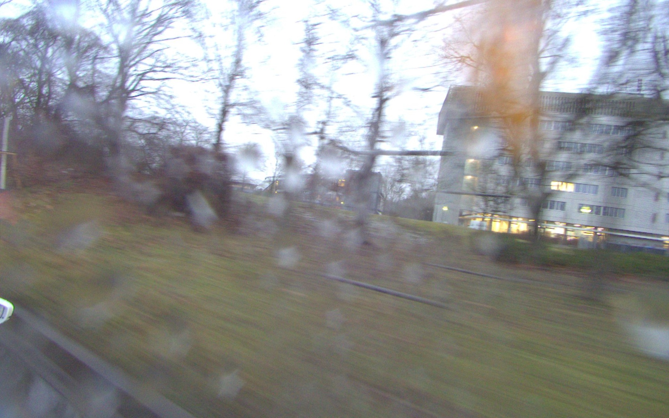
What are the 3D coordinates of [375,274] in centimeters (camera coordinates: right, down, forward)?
(94, 130, 827)

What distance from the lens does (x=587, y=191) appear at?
64221 millimetres

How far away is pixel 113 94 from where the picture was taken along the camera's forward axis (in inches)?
427

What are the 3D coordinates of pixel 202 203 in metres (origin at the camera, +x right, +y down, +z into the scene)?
(-5.16, -0.53, 13.33)

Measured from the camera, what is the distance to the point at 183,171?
10621mm

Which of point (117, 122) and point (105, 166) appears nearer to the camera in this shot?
point (117, 122)

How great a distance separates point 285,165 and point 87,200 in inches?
249

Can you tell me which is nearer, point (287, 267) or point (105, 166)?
point (287, 267)

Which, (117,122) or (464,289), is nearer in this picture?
(464,289)

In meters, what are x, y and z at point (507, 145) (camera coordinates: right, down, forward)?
(1.65, -0.68, 3.32)

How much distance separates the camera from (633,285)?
12.1m

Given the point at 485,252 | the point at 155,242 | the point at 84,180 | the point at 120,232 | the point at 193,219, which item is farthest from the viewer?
the point at 485,252

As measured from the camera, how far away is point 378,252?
13006 millimetres

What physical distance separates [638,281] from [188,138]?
59.0ft

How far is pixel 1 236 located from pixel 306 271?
6132 millimetres

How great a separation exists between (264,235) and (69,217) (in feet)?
18.4

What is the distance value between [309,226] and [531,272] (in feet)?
31.0

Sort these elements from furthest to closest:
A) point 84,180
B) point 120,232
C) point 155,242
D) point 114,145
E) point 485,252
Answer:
point 485,252 > point 84,180 > point 114,145 > point 120,232 > point 155,242

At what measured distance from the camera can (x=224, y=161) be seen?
12102 millimetres

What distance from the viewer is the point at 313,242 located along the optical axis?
43.2 ft

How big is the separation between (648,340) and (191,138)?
16.1 m

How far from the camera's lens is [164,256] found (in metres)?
6.72

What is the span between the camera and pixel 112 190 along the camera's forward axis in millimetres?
11991
